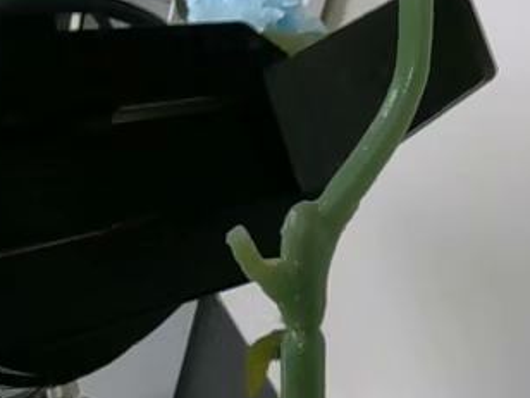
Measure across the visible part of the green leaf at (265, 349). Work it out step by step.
Real span ≈ 6.8 cm
Edge pixels: (246, 381), (277, 329)
Span in the image = √((277 - 246)² + (381 - 329)²) = 61 px
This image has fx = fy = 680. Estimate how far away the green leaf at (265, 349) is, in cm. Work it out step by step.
Distance = focal length · real span / span in the image = 680 · 6.8 / 61 = 75.8 cm
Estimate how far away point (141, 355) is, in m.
2.948
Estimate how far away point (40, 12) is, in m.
0.161
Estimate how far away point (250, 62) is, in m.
0.155
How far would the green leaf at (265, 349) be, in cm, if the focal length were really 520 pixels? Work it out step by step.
Distance = focal length · real span / span in the image = 520 · 6.8 / 61 = 58.0 cm
